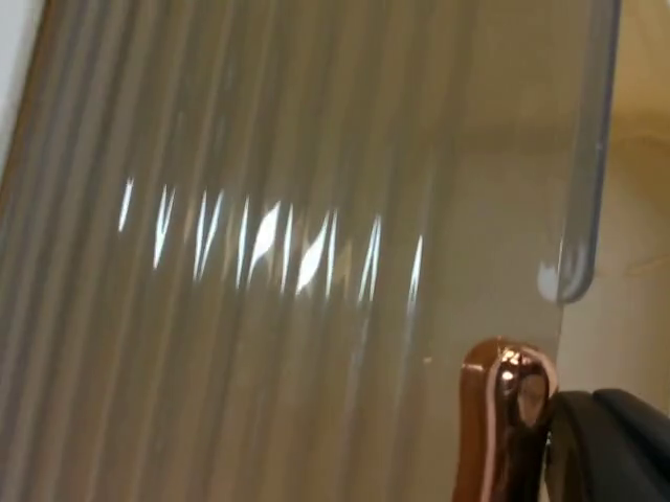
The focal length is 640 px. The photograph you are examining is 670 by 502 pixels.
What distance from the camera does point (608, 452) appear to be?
3.69 inches

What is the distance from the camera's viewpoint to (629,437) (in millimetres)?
99

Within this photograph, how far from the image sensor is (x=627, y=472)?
0.289 feet

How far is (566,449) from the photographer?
0.105 metres

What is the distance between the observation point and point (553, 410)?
4.48 inches
